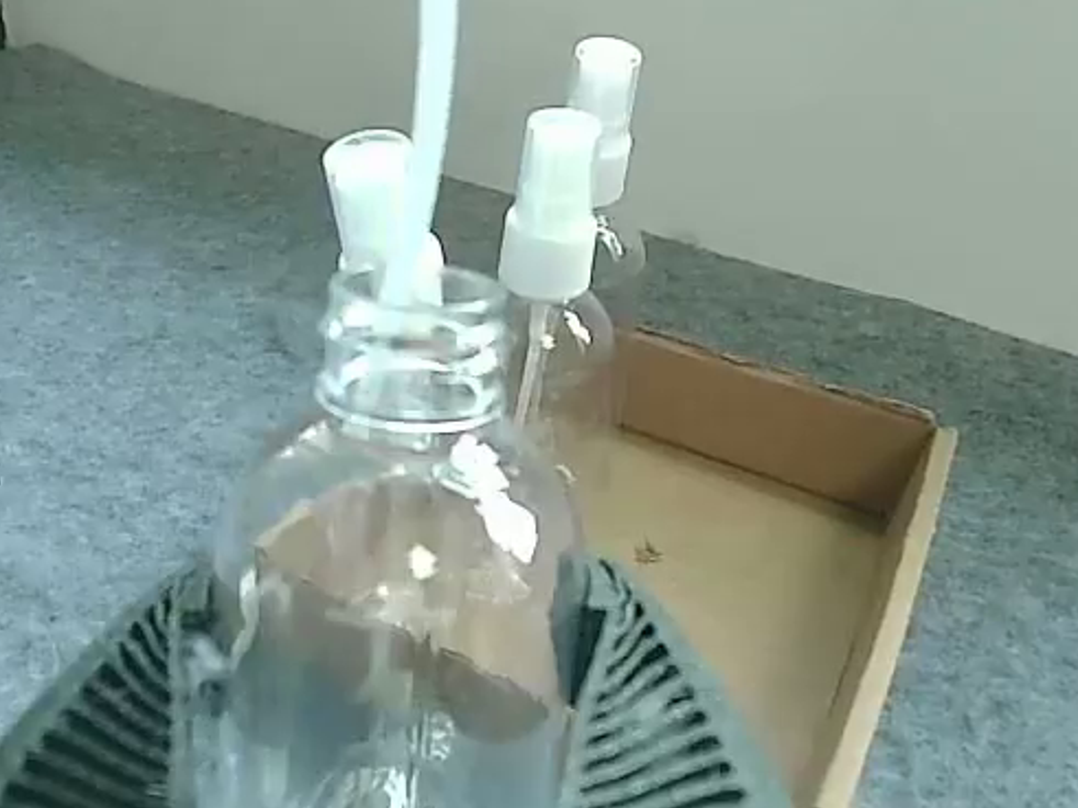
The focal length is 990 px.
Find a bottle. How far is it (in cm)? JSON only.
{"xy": [396, 602], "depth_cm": 10.3}
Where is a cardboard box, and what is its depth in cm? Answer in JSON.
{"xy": [767, 497], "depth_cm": 33.5}
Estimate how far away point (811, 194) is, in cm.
45.0
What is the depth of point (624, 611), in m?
0.110
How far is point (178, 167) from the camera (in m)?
0.554
